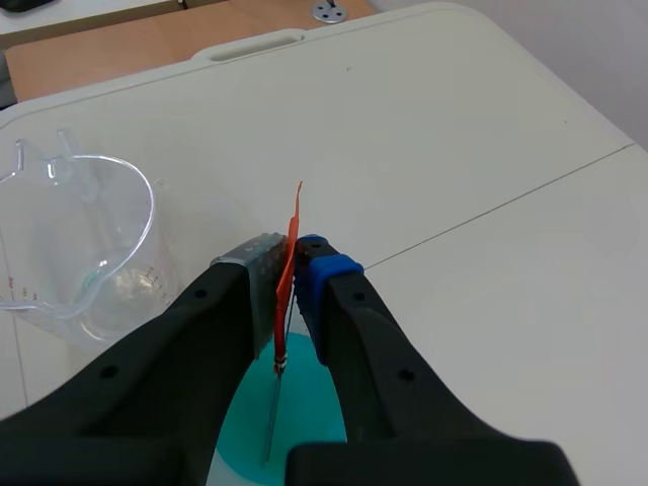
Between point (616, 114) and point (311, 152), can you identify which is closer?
point (311, 152)

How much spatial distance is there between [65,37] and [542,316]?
88.8 centimetres

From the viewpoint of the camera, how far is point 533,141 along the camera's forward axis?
1.206 feet

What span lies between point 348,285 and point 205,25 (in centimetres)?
83.6

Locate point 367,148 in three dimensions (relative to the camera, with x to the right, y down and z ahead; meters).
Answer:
(0.033, -0.081, 0.349)

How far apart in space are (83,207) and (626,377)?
380 millimetres

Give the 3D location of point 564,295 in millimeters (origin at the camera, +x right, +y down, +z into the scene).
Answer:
(174, 40, 291)

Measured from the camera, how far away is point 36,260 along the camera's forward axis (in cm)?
27.2

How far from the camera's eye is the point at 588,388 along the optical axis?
259 millimetres

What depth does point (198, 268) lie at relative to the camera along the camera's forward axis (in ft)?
0.924

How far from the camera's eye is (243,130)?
1.141ft

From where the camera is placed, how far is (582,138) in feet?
1.228

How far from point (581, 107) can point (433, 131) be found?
166mm

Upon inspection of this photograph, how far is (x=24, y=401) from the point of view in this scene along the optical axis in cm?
23.0

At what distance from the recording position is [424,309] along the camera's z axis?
279 mm

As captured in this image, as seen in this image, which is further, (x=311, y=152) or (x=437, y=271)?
(x=311, y=152)

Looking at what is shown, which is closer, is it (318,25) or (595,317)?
(595,317)
